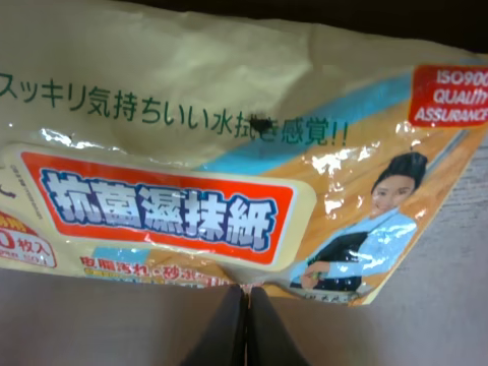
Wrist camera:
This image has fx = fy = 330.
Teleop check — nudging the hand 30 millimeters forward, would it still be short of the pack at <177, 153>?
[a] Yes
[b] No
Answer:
[b] No
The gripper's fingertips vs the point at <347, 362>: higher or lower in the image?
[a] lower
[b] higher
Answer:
[b] higher
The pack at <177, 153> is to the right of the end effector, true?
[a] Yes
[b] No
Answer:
[b] No
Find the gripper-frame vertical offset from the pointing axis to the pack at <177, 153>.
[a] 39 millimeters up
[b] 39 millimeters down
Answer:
[a] 39 millimeters up
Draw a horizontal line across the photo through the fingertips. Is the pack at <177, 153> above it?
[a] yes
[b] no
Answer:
[a] yes
